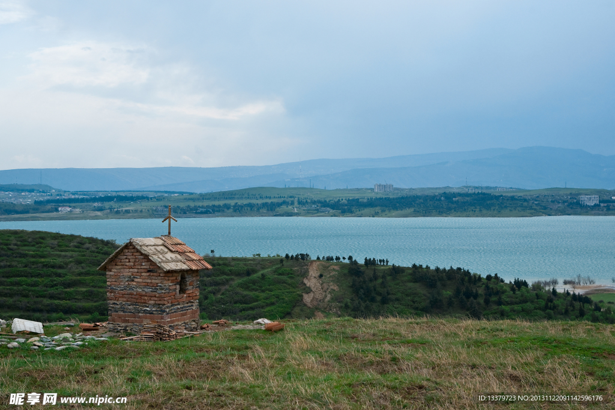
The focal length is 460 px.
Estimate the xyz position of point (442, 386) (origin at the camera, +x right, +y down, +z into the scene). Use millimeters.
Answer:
(2670, 3591, 9188)

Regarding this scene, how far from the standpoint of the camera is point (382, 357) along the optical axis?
12.1m

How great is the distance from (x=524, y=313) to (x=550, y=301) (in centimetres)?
366

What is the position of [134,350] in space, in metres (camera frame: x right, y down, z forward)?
(-4.96, 4.19, 13.33)

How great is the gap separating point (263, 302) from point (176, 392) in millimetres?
37609

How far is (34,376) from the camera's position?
9.84 m

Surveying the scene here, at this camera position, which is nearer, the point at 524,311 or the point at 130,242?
the point at 130,242

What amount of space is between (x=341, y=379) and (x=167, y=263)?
8.80 meters

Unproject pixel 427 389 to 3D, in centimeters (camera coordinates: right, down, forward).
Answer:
(234, 360, 902)

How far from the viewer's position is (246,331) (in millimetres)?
17188

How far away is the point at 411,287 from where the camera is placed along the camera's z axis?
5106 centimetres

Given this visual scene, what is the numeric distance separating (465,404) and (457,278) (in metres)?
46.4

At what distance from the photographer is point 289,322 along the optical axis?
20.4 metres

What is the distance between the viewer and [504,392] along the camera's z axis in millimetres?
8852

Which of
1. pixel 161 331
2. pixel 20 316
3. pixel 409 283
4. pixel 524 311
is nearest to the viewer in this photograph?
pixel 161 331

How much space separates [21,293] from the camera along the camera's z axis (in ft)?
127

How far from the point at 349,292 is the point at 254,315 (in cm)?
1390

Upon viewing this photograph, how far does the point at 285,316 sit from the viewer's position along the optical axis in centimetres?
4334

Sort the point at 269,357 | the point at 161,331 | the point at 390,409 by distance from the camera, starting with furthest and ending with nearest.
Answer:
the point at 161,331 → the point at 269,357 → the point at 390,409

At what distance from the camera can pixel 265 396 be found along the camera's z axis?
8.62 meters

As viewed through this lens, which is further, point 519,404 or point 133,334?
point 133,334

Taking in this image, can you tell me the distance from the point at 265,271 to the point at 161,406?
47241 mm
